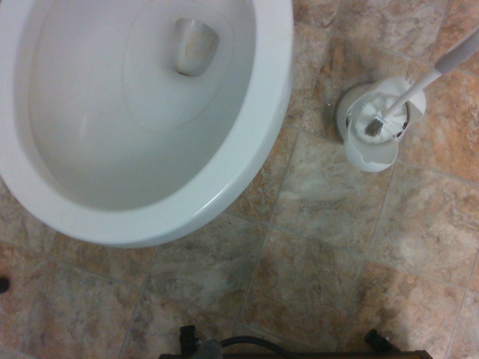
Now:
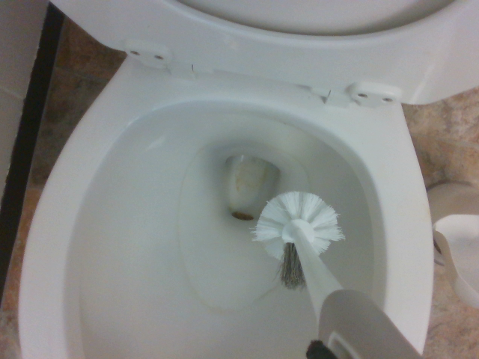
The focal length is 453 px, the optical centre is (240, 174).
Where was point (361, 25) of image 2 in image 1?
out of view
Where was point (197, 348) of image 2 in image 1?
[122, 150]
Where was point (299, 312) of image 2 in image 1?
[205, 135]
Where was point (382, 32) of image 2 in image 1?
out of view
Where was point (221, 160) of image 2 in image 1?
[171, 20]
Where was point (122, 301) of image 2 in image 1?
[64, 97]
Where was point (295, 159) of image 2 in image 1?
[226, 20]
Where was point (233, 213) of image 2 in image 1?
[178, 72]
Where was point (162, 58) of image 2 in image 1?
out of view
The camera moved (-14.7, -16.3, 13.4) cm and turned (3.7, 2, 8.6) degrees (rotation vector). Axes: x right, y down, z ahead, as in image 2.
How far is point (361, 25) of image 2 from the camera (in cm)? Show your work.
Same point in image 1: out of view, so can't triangulate
Estimated depth: about 30.1 cm
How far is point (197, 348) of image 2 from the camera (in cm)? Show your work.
Same point in image 1: (122, 150)
Lens distortion: small
Corrected for the turn = (122, 150) rotated by (-3.7, -2, -8.6) degrees = (105, 198)
Parallax in y = 198 - 348 = -150 px
Pixels from centre = 198 - 174 = 24 px
Depth = (focal length * move down - pixels from centre * move ahead) / parallax = (453 * (-16.3) - 24 * 13.4) / (-150) = (-7383.9 - 321.6) / (-150) = -7705.5 / (-150) = 51.4 cm
